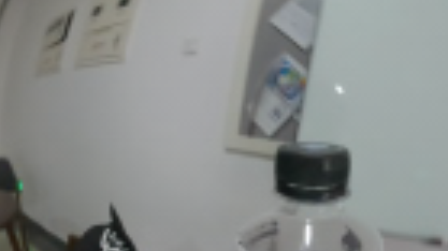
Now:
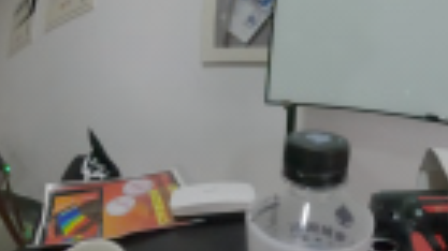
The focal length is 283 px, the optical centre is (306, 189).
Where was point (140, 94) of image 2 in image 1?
[161, 164]
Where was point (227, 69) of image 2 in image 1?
[248, 158]
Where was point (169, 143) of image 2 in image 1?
[184, 217]
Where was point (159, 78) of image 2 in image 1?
[182, 153]
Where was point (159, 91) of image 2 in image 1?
[180, 166]
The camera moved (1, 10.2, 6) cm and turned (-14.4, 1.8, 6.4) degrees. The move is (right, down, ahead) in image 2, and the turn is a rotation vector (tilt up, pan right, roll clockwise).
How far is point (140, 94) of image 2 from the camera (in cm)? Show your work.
In image 1: (161, 164)
Lens distortion: too large to triangulate
Depth ≈ 110.0 cm
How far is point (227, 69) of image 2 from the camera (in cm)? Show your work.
In image 1: (248, 158)
Lens distortion: too large to triangulate
Depth ≈ 105.3 cm
